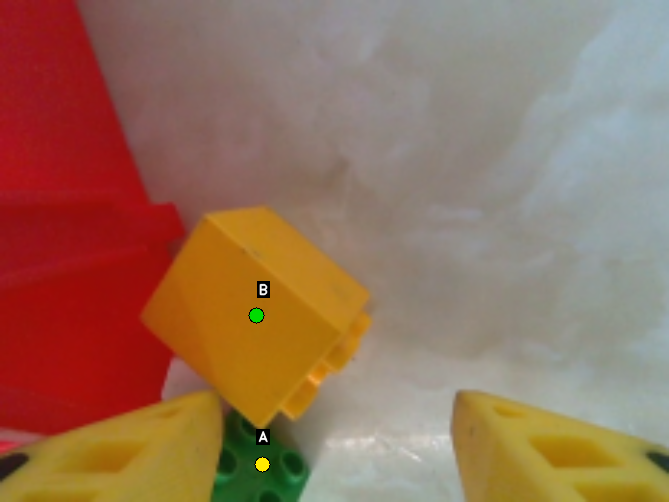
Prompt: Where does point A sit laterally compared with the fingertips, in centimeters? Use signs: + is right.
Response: -2.1

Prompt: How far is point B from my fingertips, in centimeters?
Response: 2.9

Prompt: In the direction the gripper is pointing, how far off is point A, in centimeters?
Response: 1.0

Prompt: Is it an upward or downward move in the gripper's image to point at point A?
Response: down

